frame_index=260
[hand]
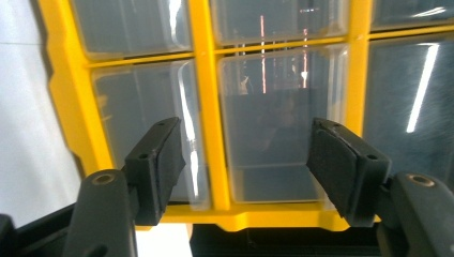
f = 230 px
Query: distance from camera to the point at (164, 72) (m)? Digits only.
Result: 0.160
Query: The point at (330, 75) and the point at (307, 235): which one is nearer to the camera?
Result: point at (330, 75)
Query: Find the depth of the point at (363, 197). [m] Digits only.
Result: 0.074
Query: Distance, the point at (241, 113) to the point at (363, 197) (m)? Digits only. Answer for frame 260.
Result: 0.102
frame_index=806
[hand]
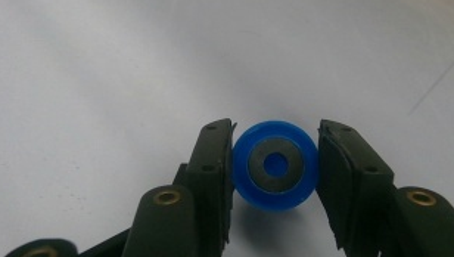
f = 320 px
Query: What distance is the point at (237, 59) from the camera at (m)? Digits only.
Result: 0.154
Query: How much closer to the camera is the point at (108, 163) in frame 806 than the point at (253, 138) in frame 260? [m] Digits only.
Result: 0.042
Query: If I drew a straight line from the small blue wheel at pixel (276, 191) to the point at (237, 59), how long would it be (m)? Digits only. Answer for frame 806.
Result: 0.084
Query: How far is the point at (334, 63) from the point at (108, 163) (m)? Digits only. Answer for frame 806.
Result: 0.111
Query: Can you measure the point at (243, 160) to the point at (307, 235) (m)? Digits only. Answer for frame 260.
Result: 1.210
